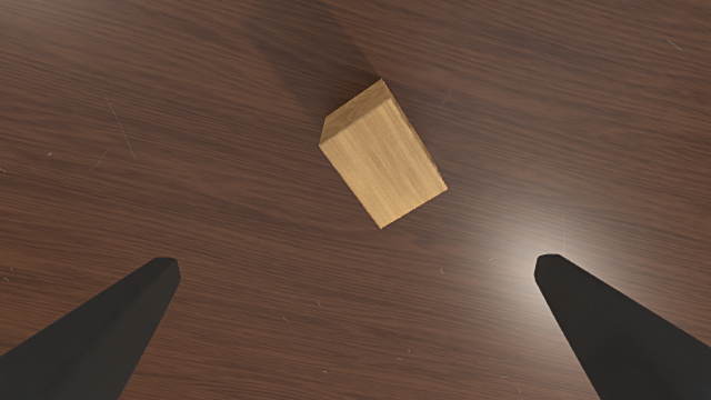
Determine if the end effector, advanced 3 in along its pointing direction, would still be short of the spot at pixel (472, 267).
yes
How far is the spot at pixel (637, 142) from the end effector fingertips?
8.9 in
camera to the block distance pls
7.5 in
